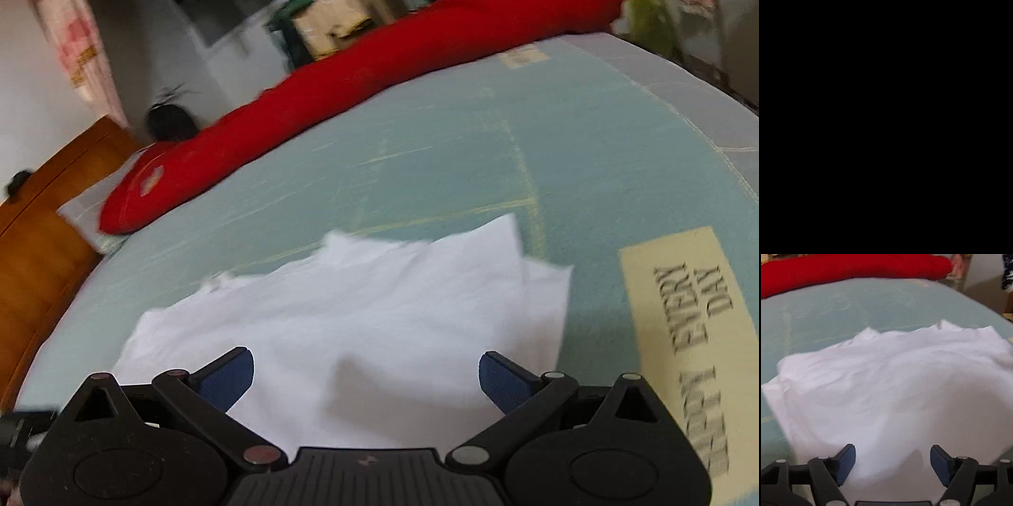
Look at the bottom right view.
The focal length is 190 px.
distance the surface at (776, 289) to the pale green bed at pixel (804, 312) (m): 0.306
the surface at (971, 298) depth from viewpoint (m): 1.674
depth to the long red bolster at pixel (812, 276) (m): 0.606
